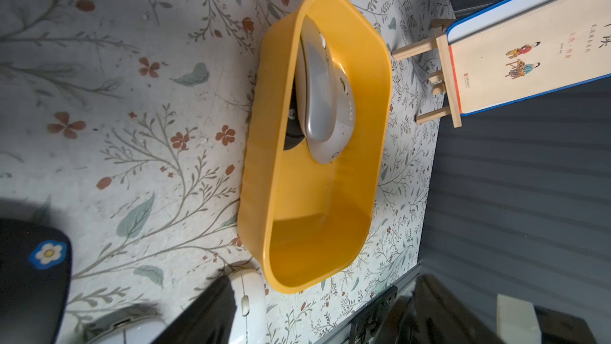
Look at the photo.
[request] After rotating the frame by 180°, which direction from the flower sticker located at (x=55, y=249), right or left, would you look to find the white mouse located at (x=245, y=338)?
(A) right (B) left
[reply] B
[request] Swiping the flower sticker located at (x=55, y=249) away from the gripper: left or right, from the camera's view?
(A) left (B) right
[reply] A
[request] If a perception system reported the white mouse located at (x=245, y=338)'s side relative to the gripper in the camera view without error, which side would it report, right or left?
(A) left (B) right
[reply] A
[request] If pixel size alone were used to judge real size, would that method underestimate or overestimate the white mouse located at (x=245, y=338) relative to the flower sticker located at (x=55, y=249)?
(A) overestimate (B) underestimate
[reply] B
